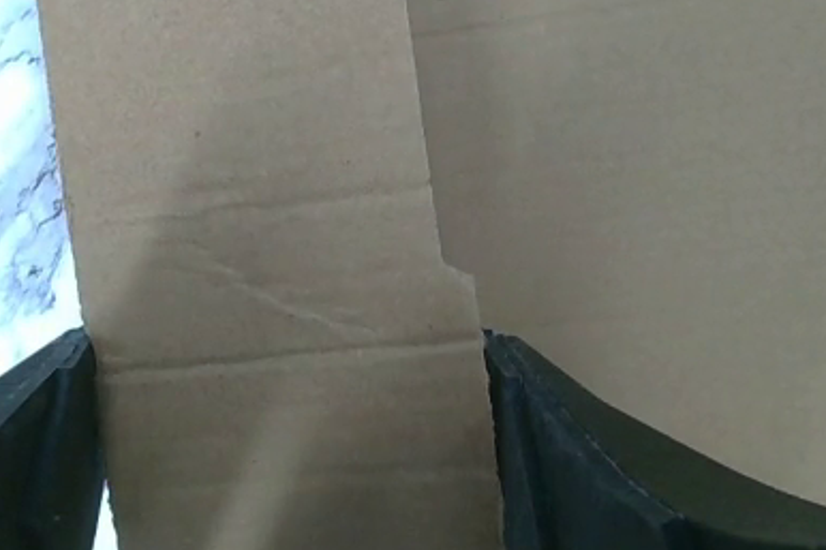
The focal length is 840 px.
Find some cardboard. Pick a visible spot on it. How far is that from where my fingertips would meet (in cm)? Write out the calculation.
Where the fingertips would meet: at (298, 354), depth: about 14.9 cm
Cardboard: at (279, 317), depth: about 12.7 cm
Forward = object depth - fingertip depth = 12.7 - 14.9 = -2.2 cm
Right of the fingertips: about -0.2 cm
Down from the fingertips: about -0.8 cm
Total distance = sqrt(forward^2 + right^2 + down^2) = sqrt((-2.2)^2 + (-0.2)^2 + (-0.8)^2) = 2.3 cm
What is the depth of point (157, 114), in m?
0.128
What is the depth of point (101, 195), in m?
0.131
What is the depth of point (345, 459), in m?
0.126
